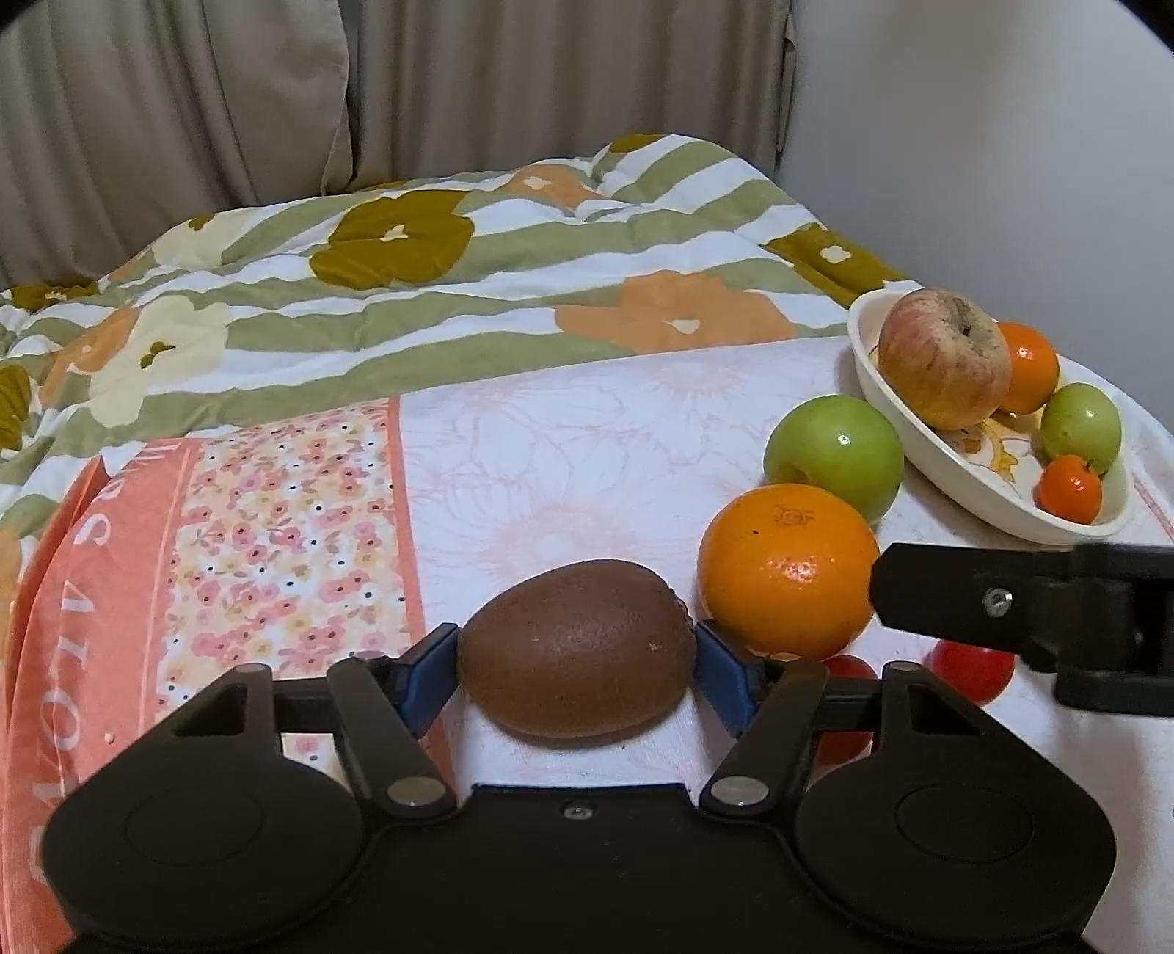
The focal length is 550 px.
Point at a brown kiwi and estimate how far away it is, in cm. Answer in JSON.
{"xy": [588, 647], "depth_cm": 12.8}
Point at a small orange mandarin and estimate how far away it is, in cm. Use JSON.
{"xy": [784, 561], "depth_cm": 14.1}
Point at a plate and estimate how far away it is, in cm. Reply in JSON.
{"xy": [1000, 468], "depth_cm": 22.2}
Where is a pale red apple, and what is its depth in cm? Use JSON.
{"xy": [943, 356], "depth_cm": 19.6}
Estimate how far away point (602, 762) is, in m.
0.145
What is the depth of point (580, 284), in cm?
65.9
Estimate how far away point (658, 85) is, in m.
0.995
